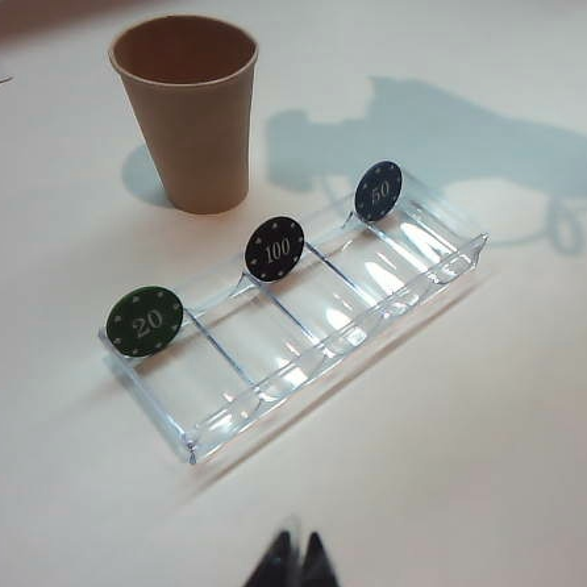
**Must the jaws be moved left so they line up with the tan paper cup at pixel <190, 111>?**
yes

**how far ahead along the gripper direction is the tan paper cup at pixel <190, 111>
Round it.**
It's 10in.

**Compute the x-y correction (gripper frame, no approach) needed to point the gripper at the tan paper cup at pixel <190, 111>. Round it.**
Move 3in to the left and 1in up.

